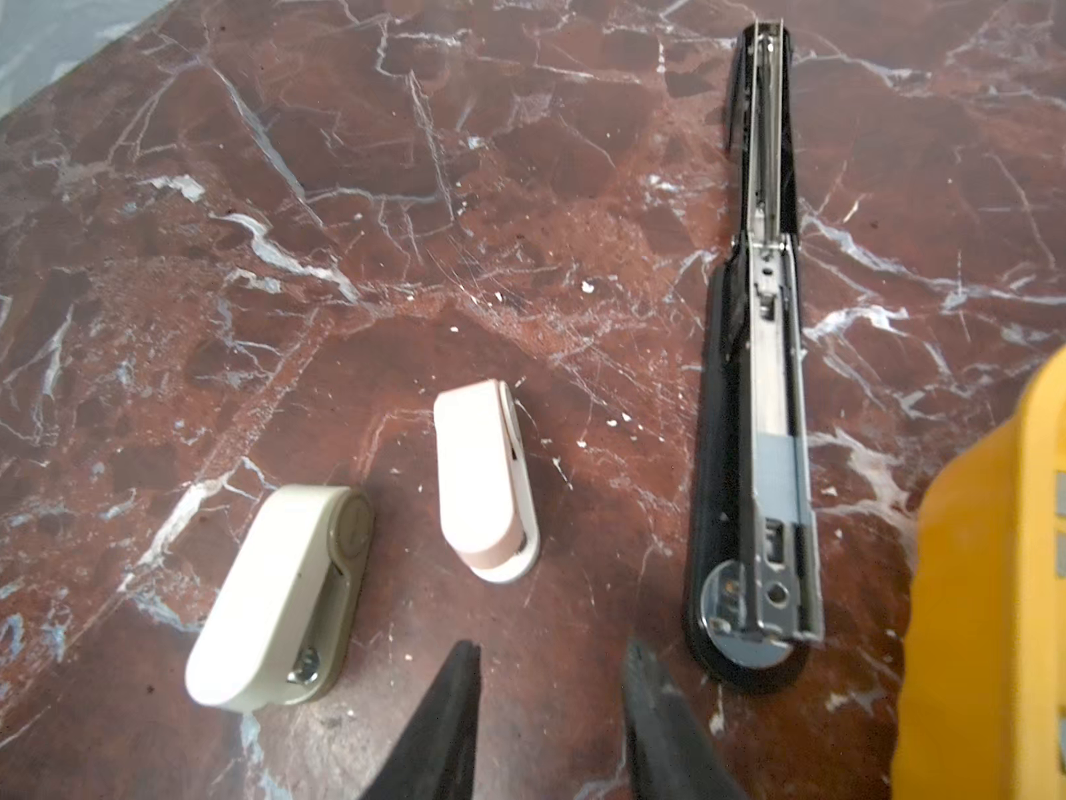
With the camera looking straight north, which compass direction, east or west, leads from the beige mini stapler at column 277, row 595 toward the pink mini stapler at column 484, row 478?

east

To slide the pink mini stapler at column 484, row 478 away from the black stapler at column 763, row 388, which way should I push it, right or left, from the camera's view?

left

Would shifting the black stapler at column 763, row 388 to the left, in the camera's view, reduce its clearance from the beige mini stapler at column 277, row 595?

yes

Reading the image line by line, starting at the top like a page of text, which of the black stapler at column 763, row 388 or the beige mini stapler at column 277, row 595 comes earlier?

the black stapler

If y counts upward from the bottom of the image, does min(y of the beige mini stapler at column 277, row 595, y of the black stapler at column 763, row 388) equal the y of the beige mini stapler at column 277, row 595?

yes

